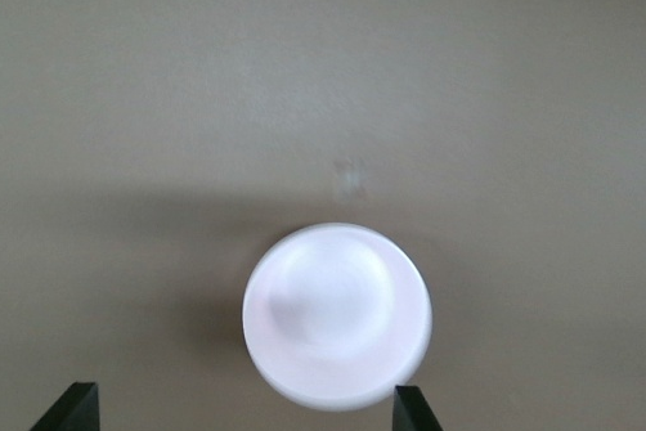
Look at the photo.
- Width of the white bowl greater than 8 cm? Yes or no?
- yes
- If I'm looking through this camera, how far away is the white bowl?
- 35.9 cm.
